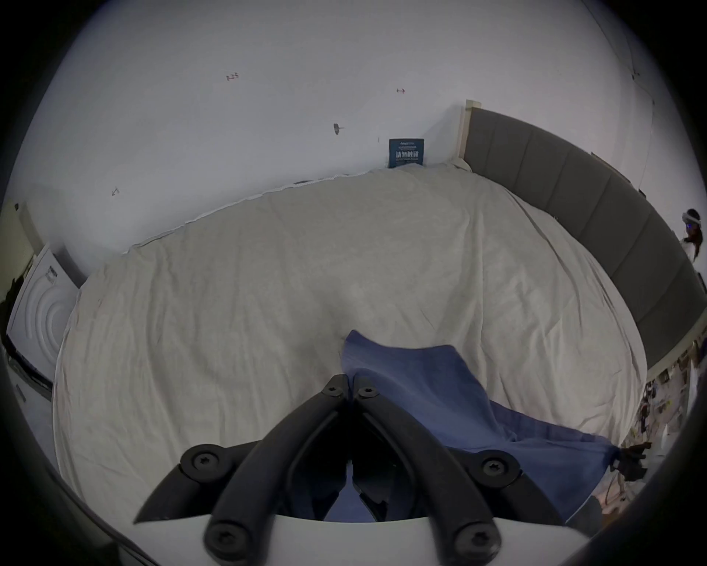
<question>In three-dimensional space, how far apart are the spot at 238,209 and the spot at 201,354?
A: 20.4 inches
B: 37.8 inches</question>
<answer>A</answer>
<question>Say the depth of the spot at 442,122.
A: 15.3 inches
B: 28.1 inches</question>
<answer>B</answer>
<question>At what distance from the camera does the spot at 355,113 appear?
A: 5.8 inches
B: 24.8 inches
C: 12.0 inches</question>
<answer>B</answer>
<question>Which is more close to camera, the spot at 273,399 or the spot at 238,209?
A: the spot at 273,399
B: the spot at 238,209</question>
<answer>A</answer>
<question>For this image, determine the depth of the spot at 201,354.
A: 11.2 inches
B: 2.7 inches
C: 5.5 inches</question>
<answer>A</answer>
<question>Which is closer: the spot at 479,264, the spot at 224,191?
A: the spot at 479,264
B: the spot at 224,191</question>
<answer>A</answer>
